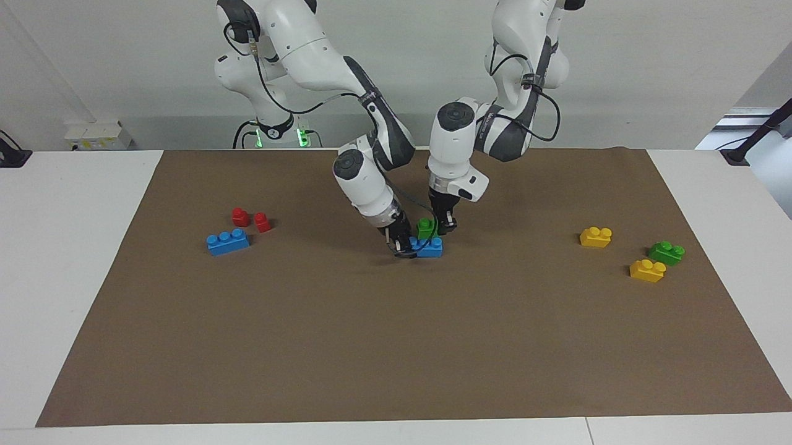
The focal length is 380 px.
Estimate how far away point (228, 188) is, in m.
1.134
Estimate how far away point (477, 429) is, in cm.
77.3
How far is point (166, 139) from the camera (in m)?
1.974
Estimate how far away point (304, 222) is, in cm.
106.7
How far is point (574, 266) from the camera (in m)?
0.994
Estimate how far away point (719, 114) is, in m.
2.009
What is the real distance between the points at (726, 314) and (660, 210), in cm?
32.2
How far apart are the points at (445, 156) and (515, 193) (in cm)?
47.9
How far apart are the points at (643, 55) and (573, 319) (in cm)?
144.6
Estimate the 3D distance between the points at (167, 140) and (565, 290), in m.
1.999
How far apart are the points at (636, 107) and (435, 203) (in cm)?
166.0
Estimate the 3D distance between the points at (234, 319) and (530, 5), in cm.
93.0
